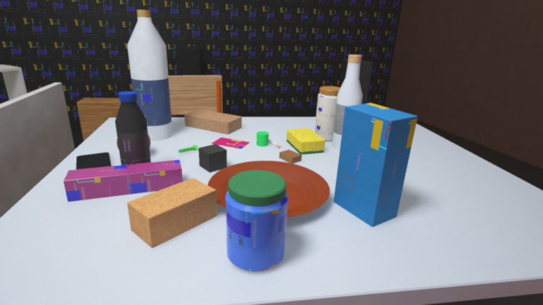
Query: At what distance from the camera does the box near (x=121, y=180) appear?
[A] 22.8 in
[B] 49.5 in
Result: A
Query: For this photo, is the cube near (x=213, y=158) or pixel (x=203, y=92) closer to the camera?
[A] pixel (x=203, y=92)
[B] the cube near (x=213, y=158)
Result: B
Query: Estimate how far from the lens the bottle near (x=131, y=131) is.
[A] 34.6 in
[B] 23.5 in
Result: B
